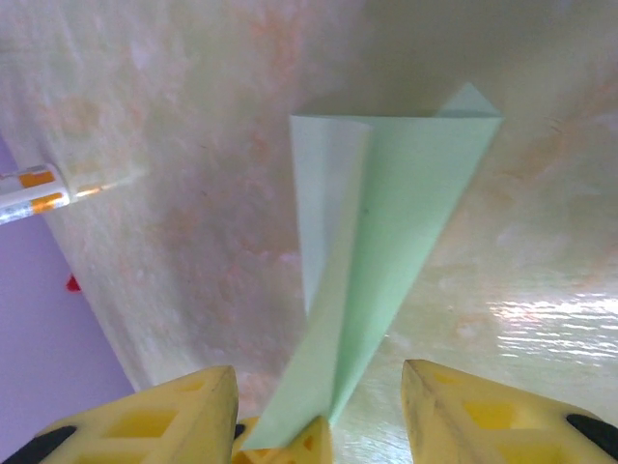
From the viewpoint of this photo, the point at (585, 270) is 10.6 cm away.
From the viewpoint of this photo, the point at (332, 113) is 14.4 cm away.
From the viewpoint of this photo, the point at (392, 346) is 16.9 cm away.
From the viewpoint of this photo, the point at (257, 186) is 19.1 cm away.
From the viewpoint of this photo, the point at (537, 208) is 10.8 cm away.
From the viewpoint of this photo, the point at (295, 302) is 20.7 cm away.
